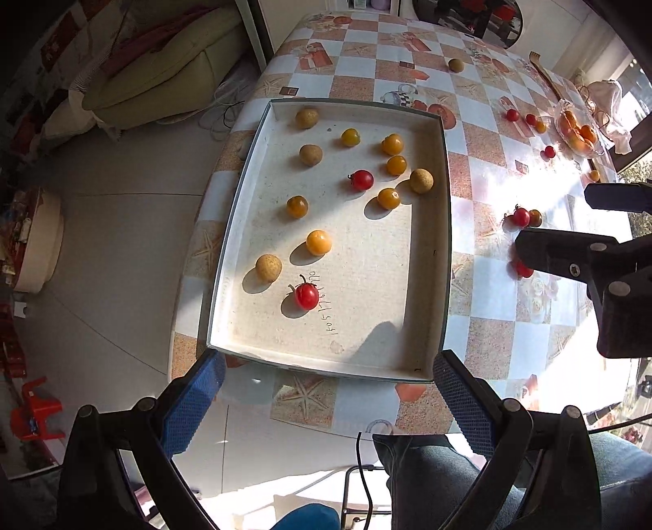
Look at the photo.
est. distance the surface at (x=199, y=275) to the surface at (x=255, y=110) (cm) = 23.6
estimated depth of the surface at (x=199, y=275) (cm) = 25.2
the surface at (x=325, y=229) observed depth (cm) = 24.8
